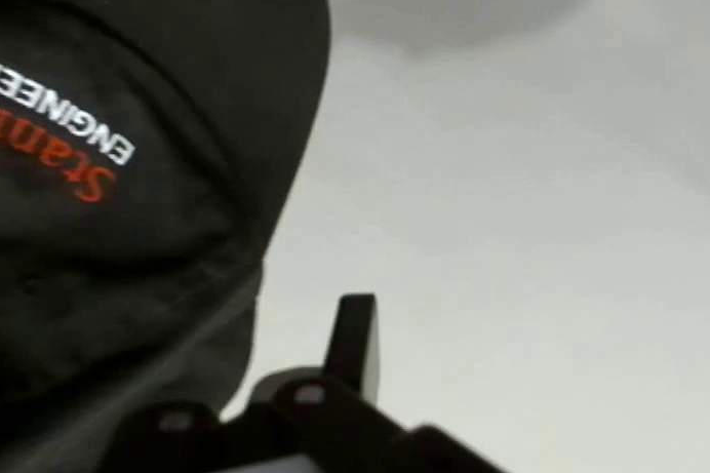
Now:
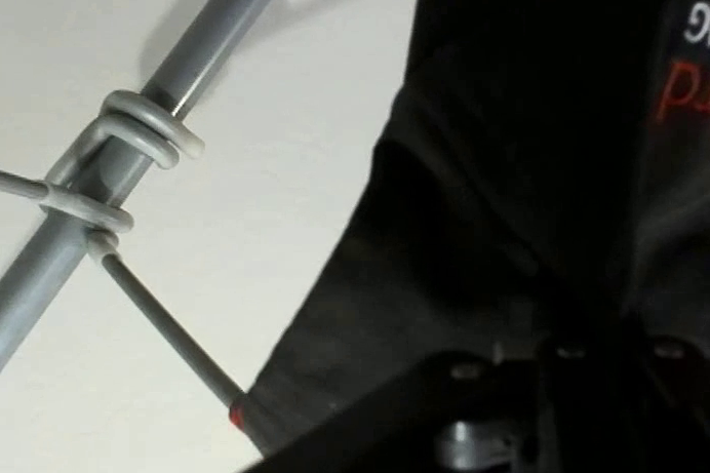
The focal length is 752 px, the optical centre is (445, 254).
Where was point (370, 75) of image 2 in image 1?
hidden
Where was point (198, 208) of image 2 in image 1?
hidden
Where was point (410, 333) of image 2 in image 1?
moved
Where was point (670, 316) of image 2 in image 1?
moved
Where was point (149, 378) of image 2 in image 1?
out of view
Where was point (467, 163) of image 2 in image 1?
moved
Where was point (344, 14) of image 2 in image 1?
hidden
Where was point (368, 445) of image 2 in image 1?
on the gripper
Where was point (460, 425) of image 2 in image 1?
on the gripper
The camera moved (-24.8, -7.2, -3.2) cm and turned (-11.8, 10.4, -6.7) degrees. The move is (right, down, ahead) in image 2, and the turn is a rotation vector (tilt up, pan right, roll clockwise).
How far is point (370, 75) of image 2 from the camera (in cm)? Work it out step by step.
Match in image 1: hidden, so can't triangulate
Estimated depth ≈ 65.1 cm
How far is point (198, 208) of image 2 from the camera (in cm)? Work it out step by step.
Match in image 1: hidden, so can't triangulate
Estimated depth ≈ 59.3 cm
